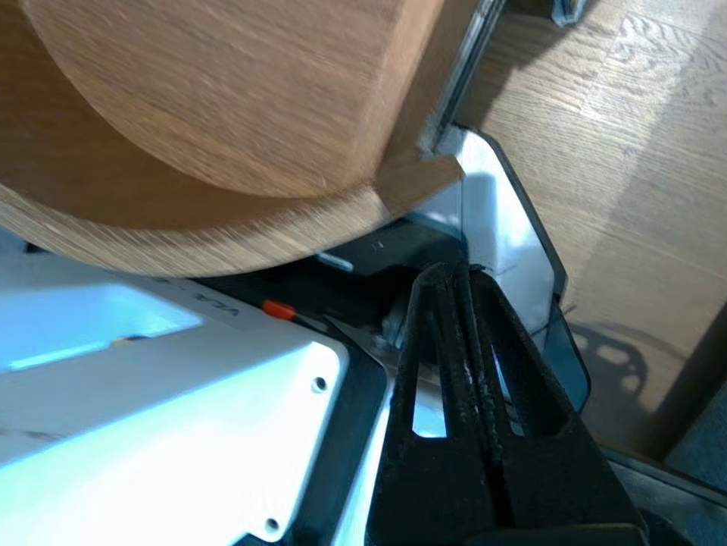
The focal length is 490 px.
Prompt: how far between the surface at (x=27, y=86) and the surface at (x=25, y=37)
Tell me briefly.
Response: As the crow flies, the surface at (x=27, y=86) to the surface at (x=25, y=37) is 4.1 centimeters.

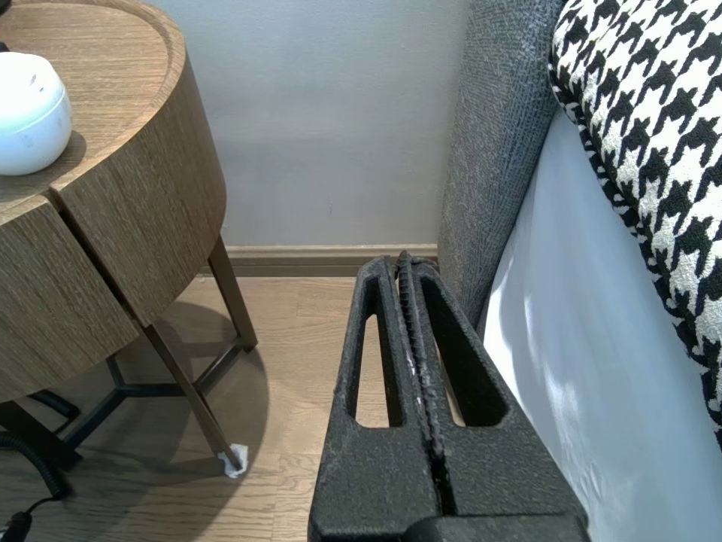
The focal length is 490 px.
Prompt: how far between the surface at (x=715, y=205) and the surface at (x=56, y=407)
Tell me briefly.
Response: As the crow flies, the surface at (x=715, y=205) to the surface at (x=56, y=407) is 87.8 centimeters.

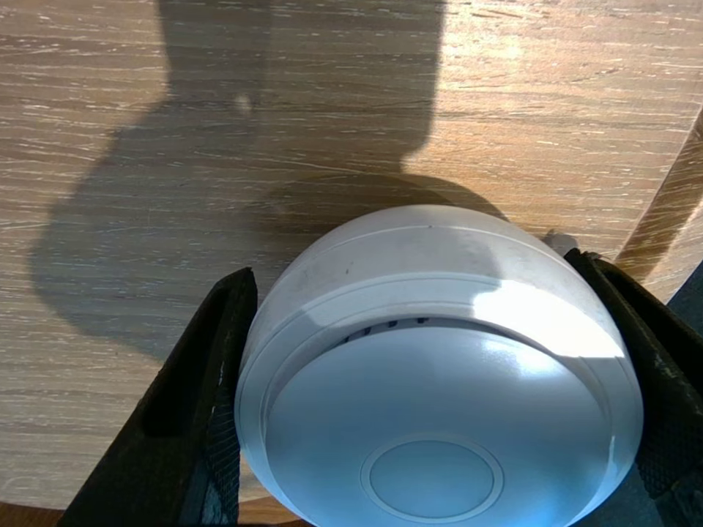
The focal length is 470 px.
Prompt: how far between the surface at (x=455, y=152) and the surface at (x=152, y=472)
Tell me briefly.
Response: As the crow flies, the surface at (x=455, y=152) to the surface at (x=152, y=472) is 9.1 centimeters.

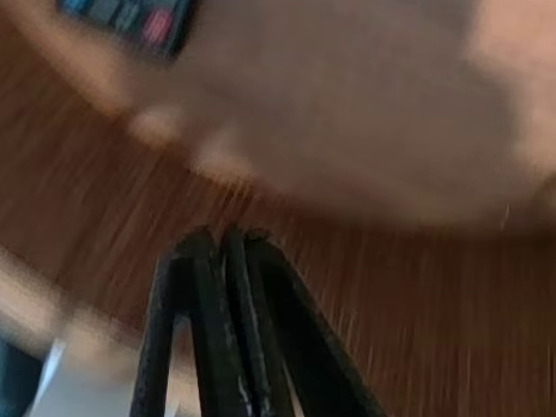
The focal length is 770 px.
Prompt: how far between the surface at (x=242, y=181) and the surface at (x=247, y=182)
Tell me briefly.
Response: As the crow flies, the surface at (x=242, y=181) to the surface at (x=247, y=182) is 0.2 centimeters.

